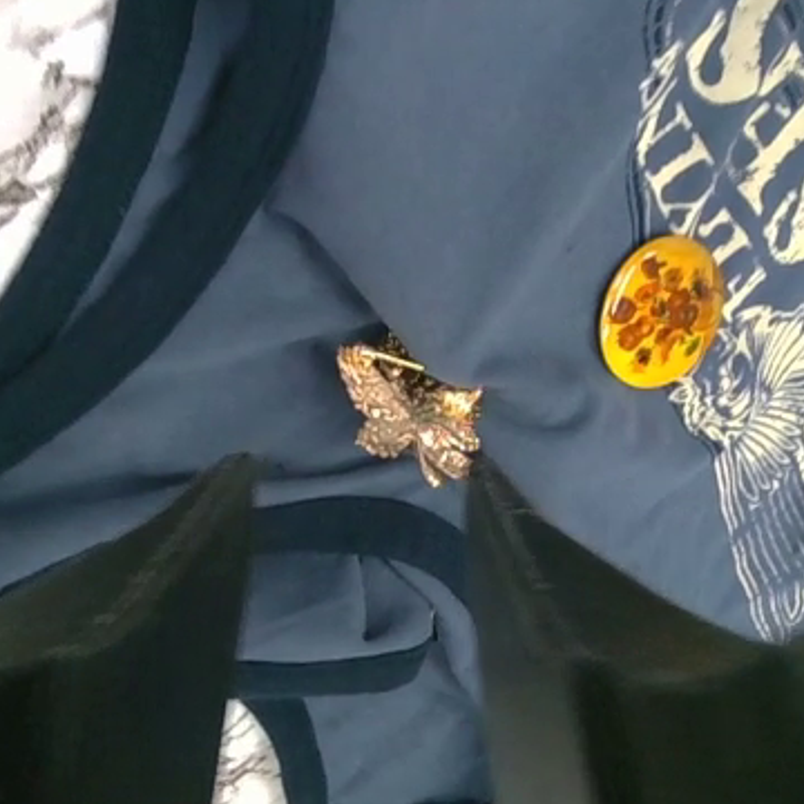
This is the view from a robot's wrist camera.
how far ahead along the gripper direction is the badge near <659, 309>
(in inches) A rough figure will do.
about 3 in
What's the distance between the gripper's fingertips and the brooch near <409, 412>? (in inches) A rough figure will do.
about 2 in
